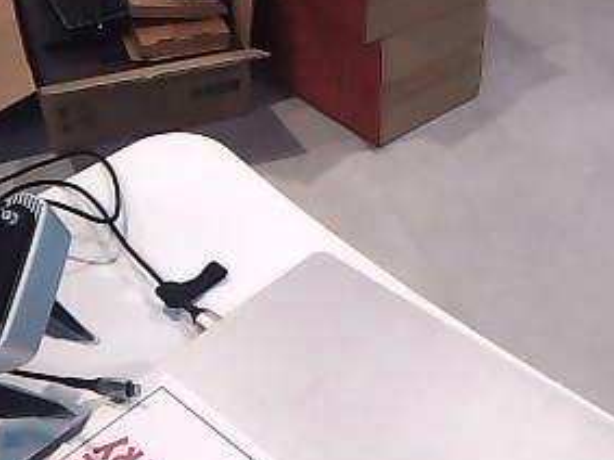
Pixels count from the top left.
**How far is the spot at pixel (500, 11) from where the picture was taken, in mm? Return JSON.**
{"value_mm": 2252}

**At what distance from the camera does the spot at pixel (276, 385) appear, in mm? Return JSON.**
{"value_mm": 529}

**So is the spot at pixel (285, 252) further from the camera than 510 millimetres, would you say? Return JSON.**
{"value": true}

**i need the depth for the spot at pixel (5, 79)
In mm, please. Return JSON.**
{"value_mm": 1827}

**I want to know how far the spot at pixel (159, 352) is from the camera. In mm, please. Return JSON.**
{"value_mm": 580}

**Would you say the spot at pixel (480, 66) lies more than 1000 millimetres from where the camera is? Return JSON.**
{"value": true}

